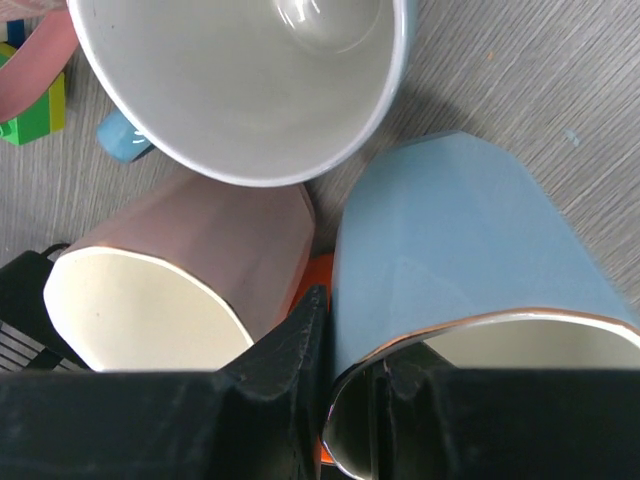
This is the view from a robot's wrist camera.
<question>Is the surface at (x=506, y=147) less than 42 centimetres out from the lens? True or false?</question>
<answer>true</answer>
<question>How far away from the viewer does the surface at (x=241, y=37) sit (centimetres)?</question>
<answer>About 16.3 centimetres from the camera.</answer>
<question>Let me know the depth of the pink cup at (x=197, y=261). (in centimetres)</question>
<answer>The depth is 14.0 centimetres.</answer>
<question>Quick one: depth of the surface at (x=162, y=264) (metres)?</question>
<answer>0.135 metres, roughly.</answer>
